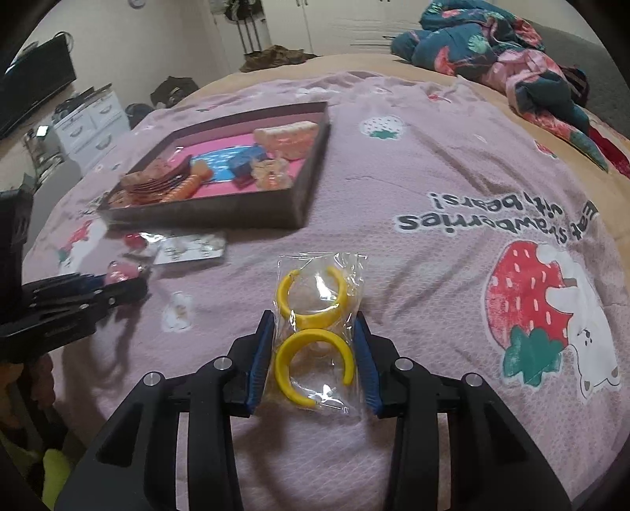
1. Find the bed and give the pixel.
<453, 165>
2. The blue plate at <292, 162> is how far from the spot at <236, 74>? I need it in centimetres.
Blue plate not visible.
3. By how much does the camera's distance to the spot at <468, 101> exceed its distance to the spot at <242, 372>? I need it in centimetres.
28.1 centimetres.
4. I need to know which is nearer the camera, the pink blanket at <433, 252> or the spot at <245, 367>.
The spot at <245, 367>.
